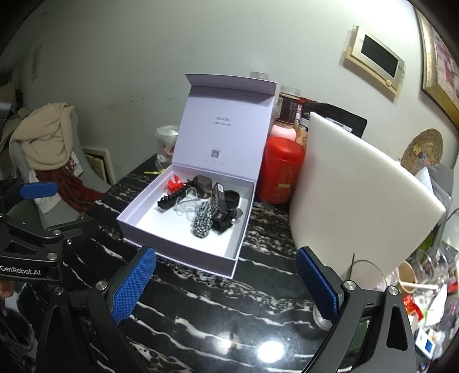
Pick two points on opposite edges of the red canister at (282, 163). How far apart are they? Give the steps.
Actual size ≈ 16.8 cm
Opposite edges: (274, 204), (287, 138)
Size in pixels = sqrt((287 - 274)^2 + (204 - 138)^2) = 67 px
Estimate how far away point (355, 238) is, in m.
0.202
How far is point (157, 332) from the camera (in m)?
0.185
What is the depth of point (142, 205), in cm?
34.8
